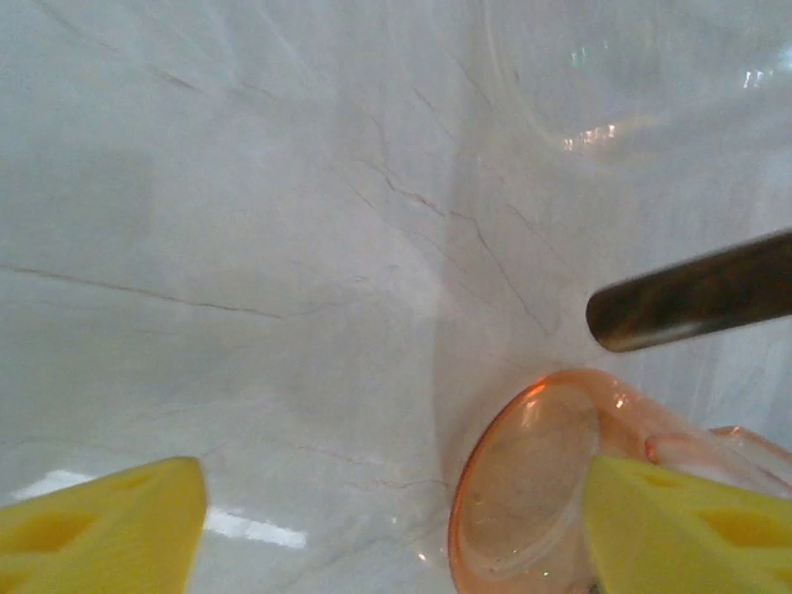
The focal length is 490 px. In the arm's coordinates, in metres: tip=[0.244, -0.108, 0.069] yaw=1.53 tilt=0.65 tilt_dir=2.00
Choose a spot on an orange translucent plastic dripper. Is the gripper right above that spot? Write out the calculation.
Orange translucent plastic dripper: pixel (532, 496)
Going straight down, the gripper lands at: (286, 398)
Gap right in the image ≈ 0.105 m
Gap up in the image ≈ -0.067 m
Image right, in the arm's axes = (cos(yaw), sin(yaw)) = (cos(1.53), sin(1.53)) = (0.041, 0.999)
Image up, in the arm's axes = (-sin(yaw), cos(yaw)) = (-0.999, 0.041)
Move = gap right * image right + gap up * image up = 0.105 * (0.041, 0.999) + (-0.067) * (-0.999, 0.041) = (0.071, 0.102) m
Goal = tip + move = (0.244, -0.108) + (0.071, 0.102) = (0.315, -0.006) m
Length of the move = sqrt(0.071^2 + 0.102^2) = 0.124 m
Lined up (within 0.02 m)? 0.124 >= 0.02, so no
